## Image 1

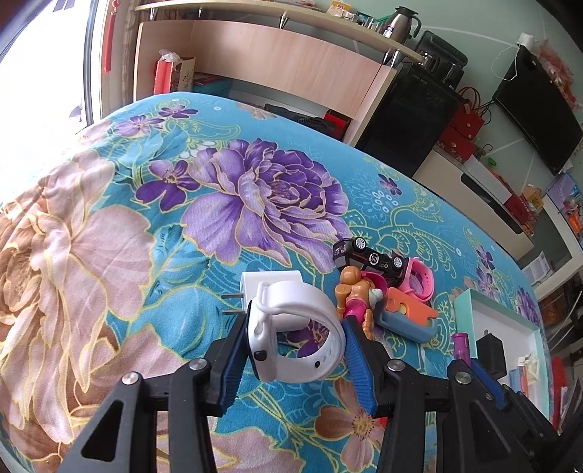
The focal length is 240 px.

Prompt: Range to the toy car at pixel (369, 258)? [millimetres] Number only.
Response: 199

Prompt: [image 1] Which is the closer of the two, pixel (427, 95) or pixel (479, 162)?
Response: pixel (427, 95)

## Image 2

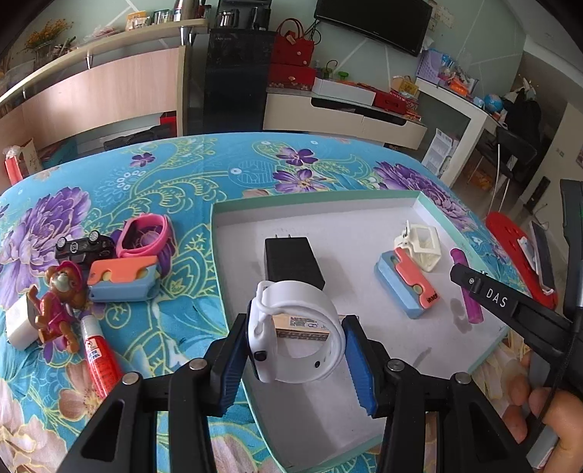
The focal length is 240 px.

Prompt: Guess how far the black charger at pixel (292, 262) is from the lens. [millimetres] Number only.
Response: 180

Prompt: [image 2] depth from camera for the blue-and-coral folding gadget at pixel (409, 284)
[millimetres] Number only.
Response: 191

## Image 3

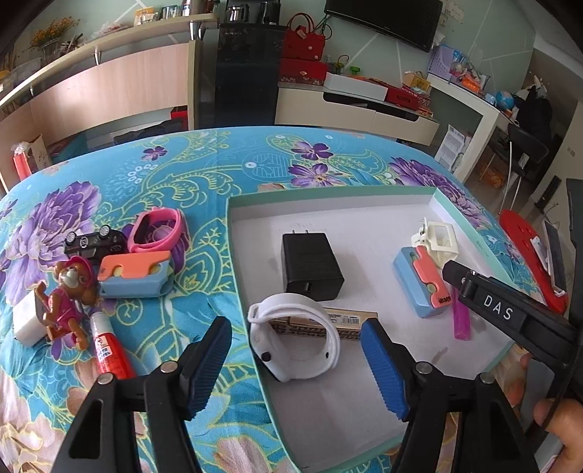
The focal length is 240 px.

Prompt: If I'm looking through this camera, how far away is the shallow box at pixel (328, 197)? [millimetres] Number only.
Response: 251

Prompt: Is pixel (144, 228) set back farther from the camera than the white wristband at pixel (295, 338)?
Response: Yes

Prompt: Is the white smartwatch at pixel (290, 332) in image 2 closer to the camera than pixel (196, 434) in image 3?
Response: No

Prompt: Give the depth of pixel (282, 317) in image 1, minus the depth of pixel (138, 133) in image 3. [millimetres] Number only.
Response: -640

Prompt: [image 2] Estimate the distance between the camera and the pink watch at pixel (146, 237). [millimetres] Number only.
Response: 213

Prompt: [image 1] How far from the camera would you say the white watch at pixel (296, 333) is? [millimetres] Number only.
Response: 163

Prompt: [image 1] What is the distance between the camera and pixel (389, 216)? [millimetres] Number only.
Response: 295

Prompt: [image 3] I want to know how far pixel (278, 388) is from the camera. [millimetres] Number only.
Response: 131

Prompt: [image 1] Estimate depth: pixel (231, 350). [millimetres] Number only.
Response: 80

